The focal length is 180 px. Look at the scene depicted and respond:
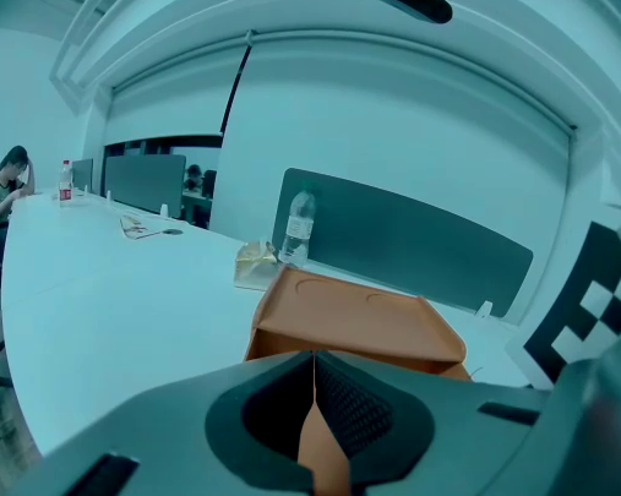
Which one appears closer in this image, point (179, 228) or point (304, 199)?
point (304, 199)

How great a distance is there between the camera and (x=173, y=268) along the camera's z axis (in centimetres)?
35.1

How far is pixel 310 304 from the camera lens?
22.9 cm

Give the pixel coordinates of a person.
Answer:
(9,189)

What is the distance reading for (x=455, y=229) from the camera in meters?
0.442

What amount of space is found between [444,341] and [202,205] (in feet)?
5.010

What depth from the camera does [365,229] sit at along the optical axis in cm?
50.5

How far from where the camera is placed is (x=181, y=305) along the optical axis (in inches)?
10.14

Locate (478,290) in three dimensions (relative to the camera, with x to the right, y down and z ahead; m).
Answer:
(0.525, 0.128, 0.454)

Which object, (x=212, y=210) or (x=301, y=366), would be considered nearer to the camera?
(x=301, y=366)

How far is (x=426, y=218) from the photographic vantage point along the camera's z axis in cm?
45.7

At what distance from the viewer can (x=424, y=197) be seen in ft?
2.253

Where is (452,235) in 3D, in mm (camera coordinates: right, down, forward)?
(398, -38, 448)

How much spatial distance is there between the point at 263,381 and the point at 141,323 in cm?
25.8

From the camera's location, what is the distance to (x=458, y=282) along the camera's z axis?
46.9cm

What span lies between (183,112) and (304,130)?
0.850 m

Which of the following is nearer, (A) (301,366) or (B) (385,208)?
(A) (301,366)

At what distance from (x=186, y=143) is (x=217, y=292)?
1471 mm
